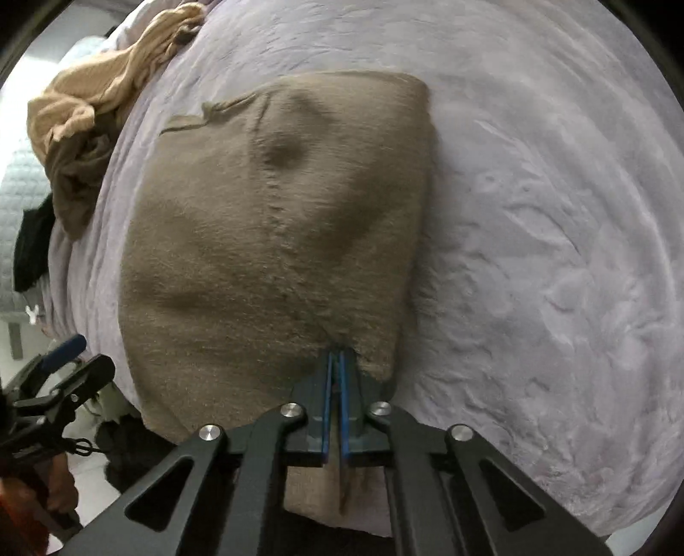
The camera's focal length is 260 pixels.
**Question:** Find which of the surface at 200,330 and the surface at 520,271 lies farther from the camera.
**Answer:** The surface at 200,330

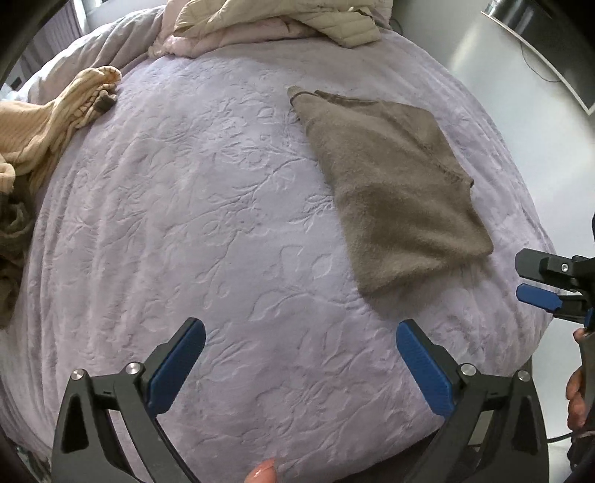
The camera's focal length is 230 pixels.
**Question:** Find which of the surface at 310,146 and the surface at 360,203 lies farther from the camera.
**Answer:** The surface at 310,146

